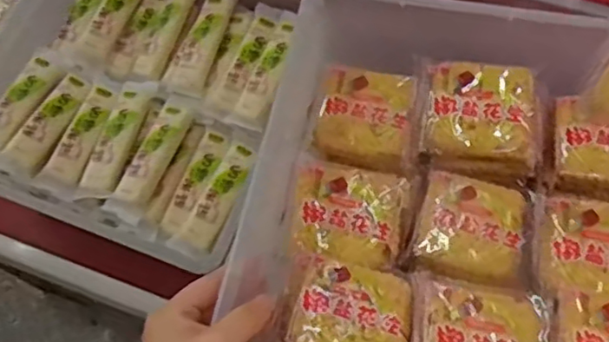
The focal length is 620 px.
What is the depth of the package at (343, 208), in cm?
44.2
